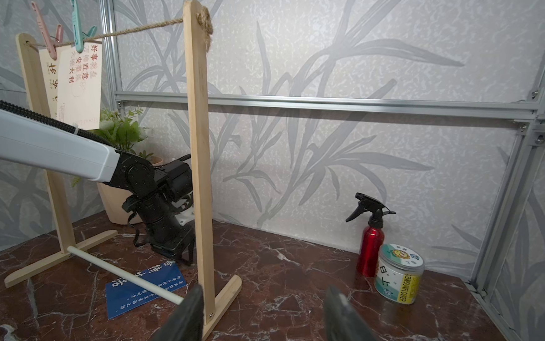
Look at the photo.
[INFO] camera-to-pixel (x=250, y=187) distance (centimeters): 72.4
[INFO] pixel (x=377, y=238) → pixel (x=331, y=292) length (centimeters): 48.0
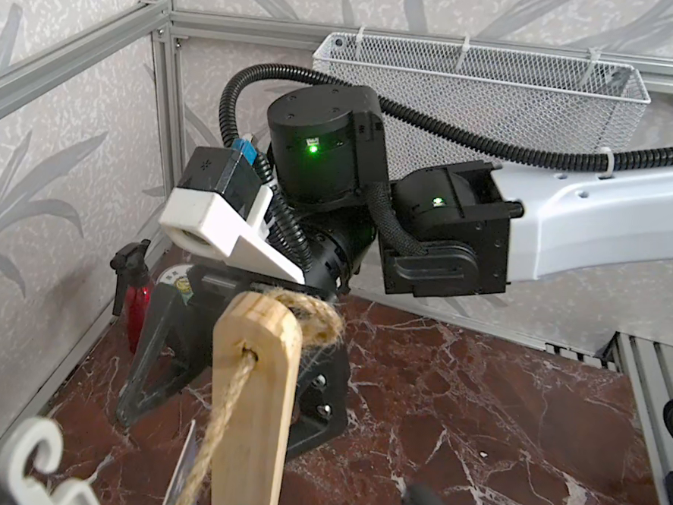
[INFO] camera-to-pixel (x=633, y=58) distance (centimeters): 67.8
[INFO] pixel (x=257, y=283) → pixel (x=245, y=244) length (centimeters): 5.1
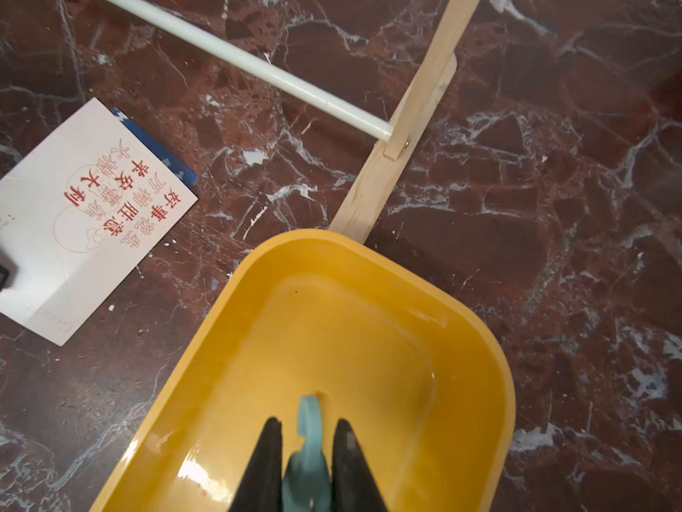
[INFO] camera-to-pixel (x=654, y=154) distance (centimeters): 30.6
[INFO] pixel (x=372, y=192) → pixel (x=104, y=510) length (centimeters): 24.0
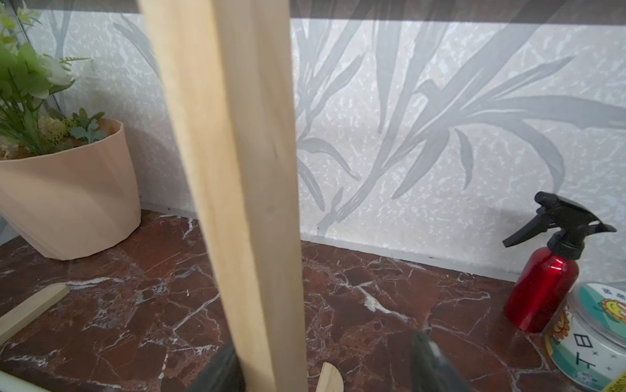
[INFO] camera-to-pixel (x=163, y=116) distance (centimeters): 52.3
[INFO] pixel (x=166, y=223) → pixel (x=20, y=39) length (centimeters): 41.1
